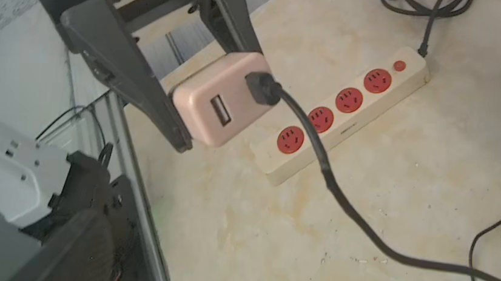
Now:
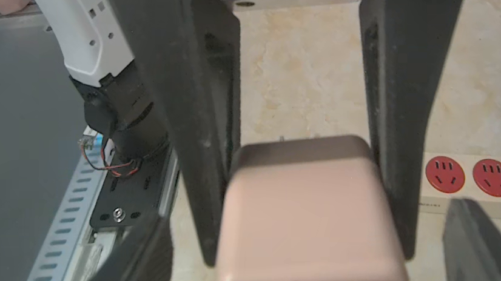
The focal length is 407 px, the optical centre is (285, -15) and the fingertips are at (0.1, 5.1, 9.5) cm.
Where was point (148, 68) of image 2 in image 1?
[111, 60]
